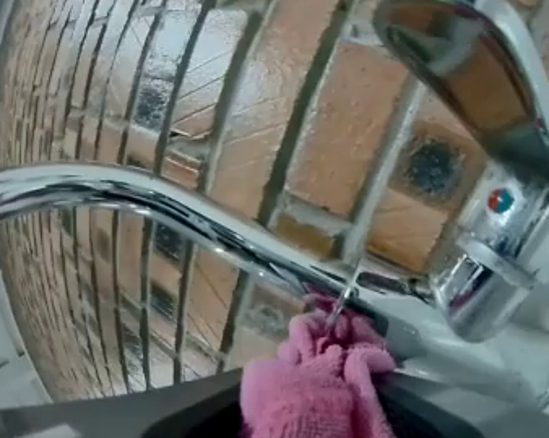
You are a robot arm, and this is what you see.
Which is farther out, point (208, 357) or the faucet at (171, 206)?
point (208, 357)
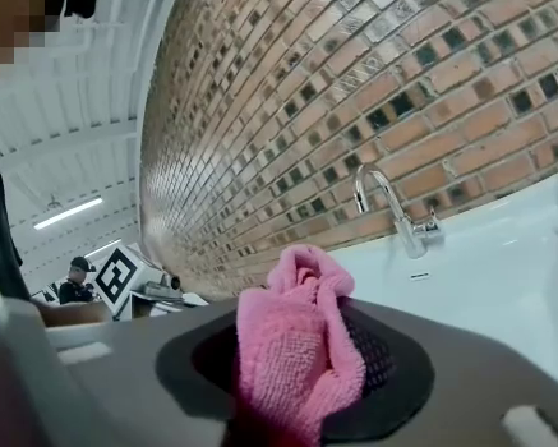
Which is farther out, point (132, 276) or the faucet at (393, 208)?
faucet at (393, 208)
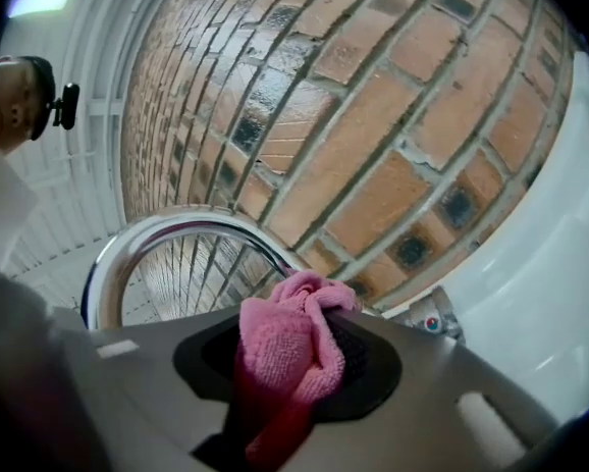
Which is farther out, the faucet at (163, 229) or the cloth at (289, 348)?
faucet
